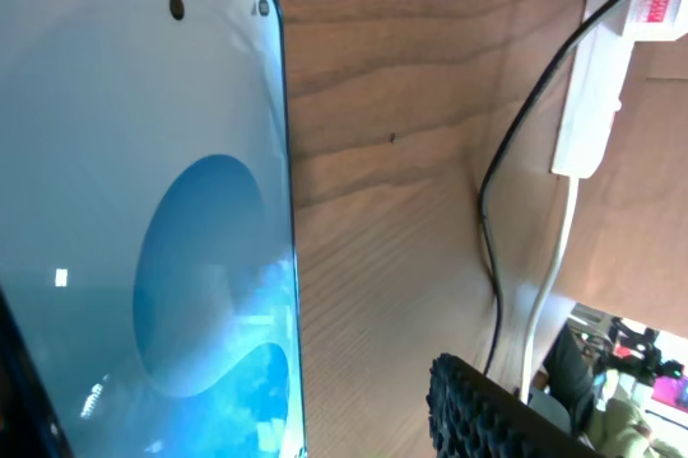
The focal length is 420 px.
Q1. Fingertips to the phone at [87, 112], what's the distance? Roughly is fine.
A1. Estimated at 68 mm.

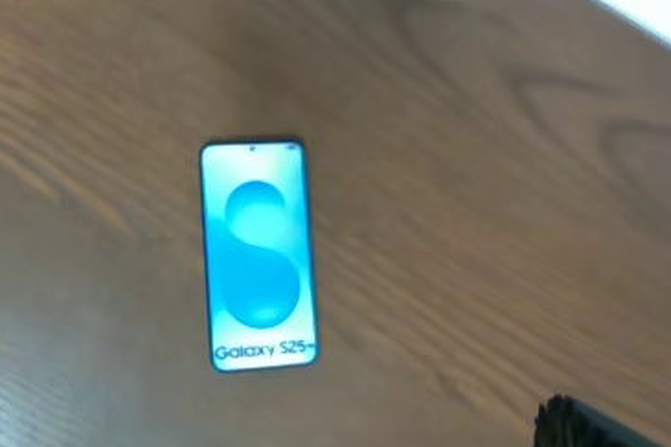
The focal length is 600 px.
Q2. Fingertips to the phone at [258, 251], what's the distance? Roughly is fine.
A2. Estimated at 324 mm.

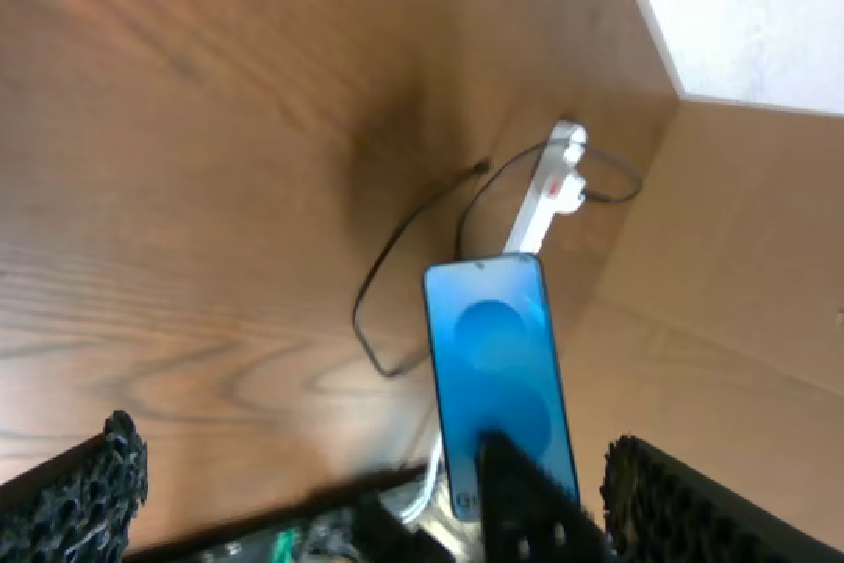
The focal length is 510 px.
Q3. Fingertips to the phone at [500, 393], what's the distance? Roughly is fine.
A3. Estimated at 224 mm.

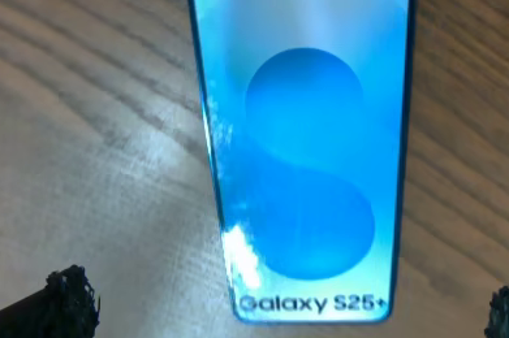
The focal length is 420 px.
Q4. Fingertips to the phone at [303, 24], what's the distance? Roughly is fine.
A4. Estimated at 94 mm.

